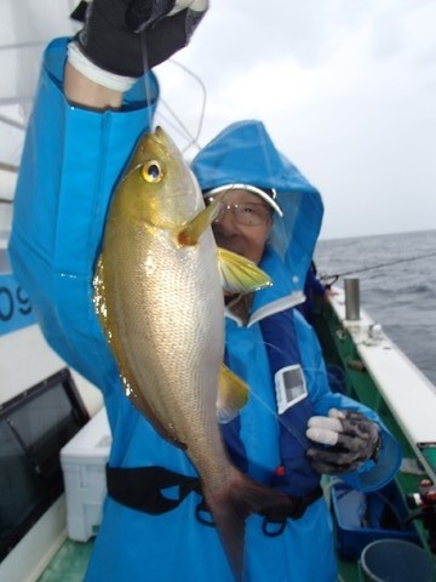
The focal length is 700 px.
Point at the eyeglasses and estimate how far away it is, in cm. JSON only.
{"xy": [245, 212], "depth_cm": 136.8}
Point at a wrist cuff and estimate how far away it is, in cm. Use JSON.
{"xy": [97, 70], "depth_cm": 98.4}
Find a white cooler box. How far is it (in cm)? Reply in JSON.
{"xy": [86, 477], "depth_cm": 173.3}
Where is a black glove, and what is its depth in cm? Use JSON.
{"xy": [342, 441], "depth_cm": 125.4}
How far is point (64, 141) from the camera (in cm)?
100.2
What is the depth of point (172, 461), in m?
1.241
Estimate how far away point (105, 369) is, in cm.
119.1
